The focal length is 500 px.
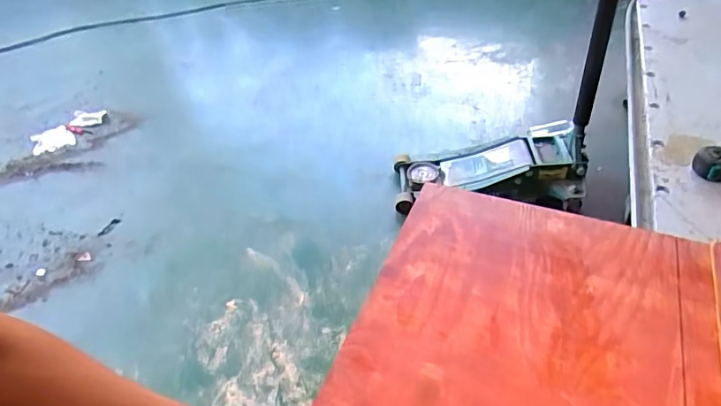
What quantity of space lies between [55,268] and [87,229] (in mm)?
151

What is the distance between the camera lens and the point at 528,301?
0.658 m

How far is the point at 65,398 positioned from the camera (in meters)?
0.418

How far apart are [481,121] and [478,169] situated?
424mm

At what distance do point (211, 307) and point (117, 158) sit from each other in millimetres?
837

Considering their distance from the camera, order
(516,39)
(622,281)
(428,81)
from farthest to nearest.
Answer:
(516,39) → (428,81) → (622,281)

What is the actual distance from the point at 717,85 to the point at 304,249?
1.181m

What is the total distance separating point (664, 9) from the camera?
139.9 cm

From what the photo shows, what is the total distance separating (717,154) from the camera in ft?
2.775

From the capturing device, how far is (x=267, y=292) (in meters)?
1.444

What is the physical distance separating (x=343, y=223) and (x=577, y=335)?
1059mm

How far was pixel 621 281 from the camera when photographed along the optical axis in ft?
2.219

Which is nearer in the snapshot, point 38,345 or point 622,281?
point 38,345

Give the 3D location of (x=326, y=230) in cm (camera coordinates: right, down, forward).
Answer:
(-10.5, 8.9, 158.9)

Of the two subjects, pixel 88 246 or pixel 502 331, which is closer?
pixel 502 331

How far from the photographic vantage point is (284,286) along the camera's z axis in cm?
145.7

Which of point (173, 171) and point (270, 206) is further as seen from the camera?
point (173, 171)

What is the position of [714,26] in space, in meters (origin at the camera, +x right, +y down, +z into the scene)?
(0.970, -0.481, 1.305)

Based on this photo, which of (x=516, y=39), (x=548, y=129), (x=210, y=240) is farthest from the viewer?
(x=516, y=39)

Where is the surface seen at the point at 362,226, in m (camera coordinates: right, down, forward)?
(0.010, 0.079, 1.602)

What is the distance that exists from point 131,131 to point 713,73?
200.7cm

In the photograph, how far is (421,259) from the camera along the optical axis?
2.384ft

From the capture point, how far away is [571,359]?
59.3 centimetres
